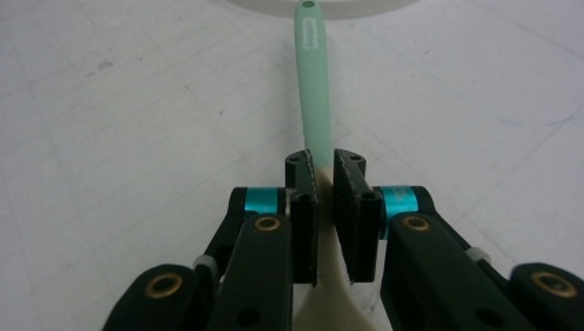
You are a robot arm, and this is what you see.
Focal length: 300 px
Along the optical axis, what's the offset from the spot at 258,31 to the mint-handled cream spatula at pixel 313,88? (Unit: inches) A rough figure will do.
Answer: -2 in
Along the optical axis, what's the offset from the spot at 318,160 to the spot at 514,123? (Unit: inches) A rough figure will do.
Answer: 1 in
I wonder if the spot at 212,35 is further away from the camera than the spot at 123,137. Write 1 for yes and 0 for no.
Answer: 1
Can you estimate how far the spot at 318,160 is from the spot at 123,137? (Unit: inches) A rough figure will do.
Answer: 4 in
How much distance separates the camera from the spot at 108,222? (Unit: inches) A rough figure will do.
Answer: 5 in
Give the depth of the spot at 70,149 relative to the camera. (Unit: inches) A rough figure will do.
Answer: 6 in
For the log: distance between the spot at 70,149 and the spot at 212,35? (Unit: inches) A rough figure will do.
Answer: 4 in
